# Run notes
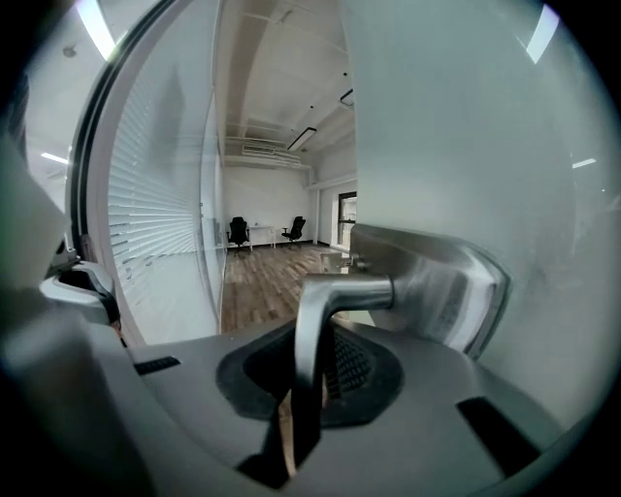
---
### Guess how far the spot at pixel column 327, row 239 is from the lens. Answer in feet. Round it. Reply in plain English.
From the lens, the spot at pixel column 327, row 239 is about 17 feet away.

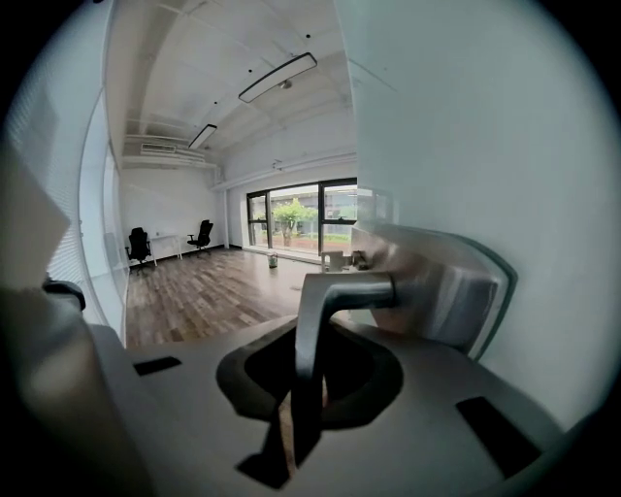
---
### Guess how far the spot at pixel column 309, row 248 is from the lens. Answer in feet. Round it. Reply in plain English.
The z-distance from the camera to the spot at pixel column 309, row 248 is 12 feet.

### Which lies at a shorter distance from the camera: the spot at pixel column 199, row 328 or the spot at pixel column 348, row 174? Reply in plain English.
For the spot at pixel column 199, row 328 versus the spot at pixel column 348, row 174, closer to the camera is the spot at pixel column 199, row 328.

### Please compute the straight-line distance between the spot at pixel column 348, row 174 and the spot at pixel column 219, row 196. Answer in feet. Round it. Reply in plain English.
The straight-line distance between the spot at pixel column 348, row 174 and the spot at pixel column 219, row 196 is 15 feet.

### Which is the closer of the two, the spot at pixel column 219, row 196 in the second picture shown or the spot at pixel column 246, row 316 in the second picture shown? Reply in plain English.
Weighing the spot at pixel column 219, row 196 in the second picture shown against the spot at pixel column 246, row 316 in the second picture shown for camera distance, the nearer is the spot at pixel column 246, row 316 in the second picture shown.

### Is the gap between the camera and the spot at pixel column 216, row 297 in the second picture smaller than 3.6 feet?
nope

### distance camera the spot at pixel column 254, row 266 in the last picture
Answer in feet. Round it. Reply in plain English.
Relative to the camera, the spot at pixel column 254, row 266 in the last picture sits at a depth of 10 feet.

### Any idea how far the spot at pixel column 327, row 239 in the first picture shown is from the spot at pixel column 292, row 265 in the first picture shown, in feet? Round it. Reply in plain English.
The spot at pixel column 327, row 239 in the first picture shown and the spot at pixel column 292, row 265 in the first picture shown sit about 8 feet from each other.

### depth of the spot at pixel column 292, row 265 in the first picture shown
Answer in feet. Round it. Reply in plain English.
The distance between the lens and the spot at pixel column 292, row 265 in the first picture shown is 11 feet.

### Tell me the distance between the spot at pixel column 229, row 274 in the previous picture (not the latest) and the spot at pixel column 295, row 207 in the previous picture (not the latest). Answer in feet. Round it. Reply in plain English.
Going straight from the spot at pixel column 229, row 274 in the previous picture (not the latest) to the spot at pixel column 295, row 207 in the previous picture (not the latest) covers 12 feet.

